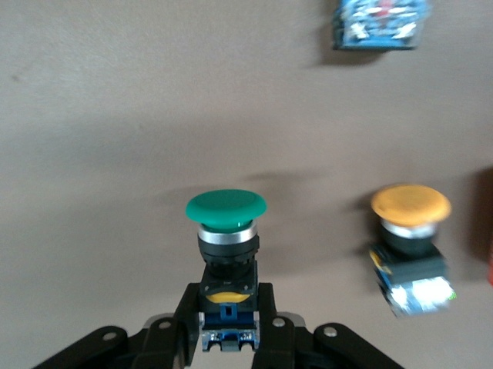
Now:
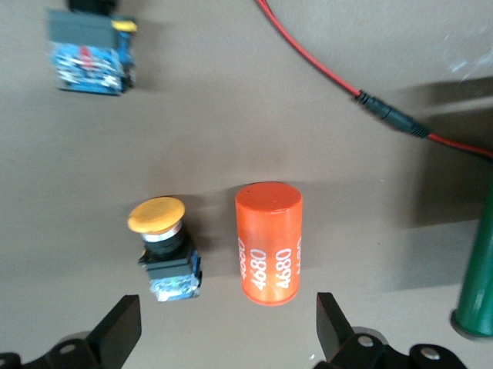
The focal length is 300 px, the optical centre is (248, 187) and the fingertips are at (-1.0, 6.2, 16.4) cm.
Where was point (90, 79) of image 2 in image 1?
[383, 31]
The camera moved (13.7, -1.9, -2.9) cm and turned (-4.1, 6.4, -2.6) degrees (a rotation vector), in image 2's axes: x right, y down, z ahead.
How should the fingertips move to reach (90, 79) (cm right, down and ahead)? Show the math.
Match in image 1: (383, 31)
Lens distortion: small
Without the rotation = (383, 31) rotated by (4.1, -6.4, 2.6) degrees = (356, 16)
Parallax in x = 356 − 90 = 266 px
Pixels from centre = 356 − 248 = 108 px
Depth = (focal length × move right − pixels from centre × move ahead) / parallax = (300 × 13.7 − 108 × (-2.9)) / 266 = (4110 − (-313.2)) / 266 = 4423.2 / 266 = 16.6 cm
Right of the camera ≈ -8.9 cm
Down from the camera ≈ -6.1 cm
Offset = (right, down, depth) − fingertips = (-8.9, -6.1, 16.6) − (-1.0, 6.2, 16.4) = (-7.9, -12.3, 0.2) cm
Between the fingers? no
